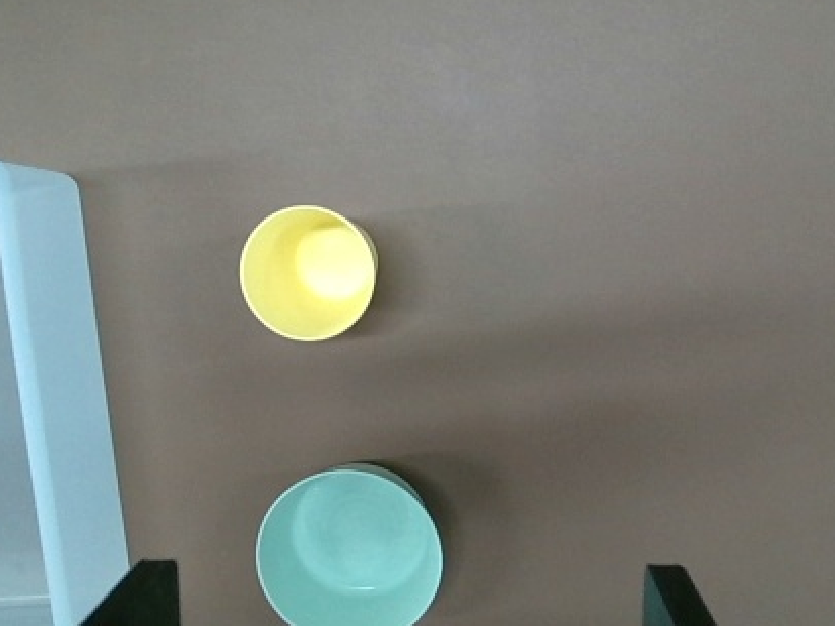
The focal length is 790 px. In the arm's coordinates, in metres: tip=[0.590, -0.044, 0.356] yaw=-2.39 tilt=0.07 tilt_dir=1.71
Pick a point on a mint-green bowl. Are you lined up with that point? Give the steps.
Mint-green bowl: at (348, 545)
Where the gripper would land: (471, 294)
Gap right in the picture ≈ -0.088 m
Gap up in the picture ≈ -0.175 m
Picture right, in the arm's axes = (cos(yaw), sin(yaw)) = (cos(-2.39), sin(-2.39)) = (-0.731, -0.683)
Picture up, in the arm's axes = (-sin(yaw), cos(yaw)) = (0.683, -0.731)
Move = gap right * picture right + gap up * picture up = -0.088 * (-0.731, -0.683) + (-0.175) * (0.683, -0.731) = (-0.055, 0.188) m
Target = tip + move = (0.590, -0.044) + (-0.055, 0.188) = (0.535, 0.144) m
Length of the move = sqrt((-0.055)^2 + 0.188^2) = 0.196 m
Lined up (within 0.02 m)? 0.196 >= 0.02, so no
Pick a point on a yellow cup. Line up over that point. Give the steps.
Yellow cup: at (307, 269)
Where the gripper would land: (471, 294)
Gap right in the picture ≈ -0.108 m
Gap up in the picture ≈ 0.020 m
Picture right, in the arm's axes = (cos(yaw), sin(yaw)) = (cos(-2.39), sin(-2.39)) = (-0.731, -0.683)
Picture up, in the arm's axes = (-sin(yaw), cos(yaw)) = (0.683, -0.731)
Move = gap right * picture right + gap up * picture up = -0.108 * (-0.731, -0.683) + 0.020 * (0.683, -0.731) = (0.093, 0.059) m
Target = tip + move = (0.590, -0.044) + (0.093, 0.059) = (0.683, 0.015) m
Length of the move = sqrt(0.093^2 + 0.059^2) = 0.110 m
Lined up already (within 0.02 m)? 0.110 >= 0.02, so no
